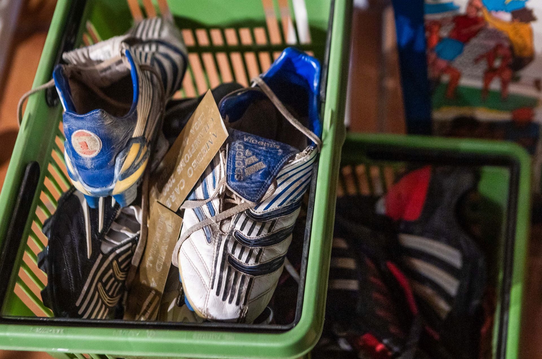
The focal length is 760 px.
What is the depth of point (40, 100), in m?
0.780
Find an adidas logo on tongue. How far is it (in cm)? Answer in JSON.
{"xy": [246, 162], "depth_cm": 72.1}
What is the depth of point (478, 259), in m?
0.890
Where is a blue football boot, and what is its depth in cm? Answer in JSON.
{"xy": [118, 106], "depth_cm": 80.0}
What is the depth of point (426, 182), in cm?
92.2
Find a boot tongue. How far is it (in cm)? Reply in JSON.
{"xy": [254, 163], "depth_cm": 72.1}
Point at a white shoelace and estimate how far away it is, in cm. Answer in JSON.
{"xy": [223, 185], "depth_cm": 73.2}
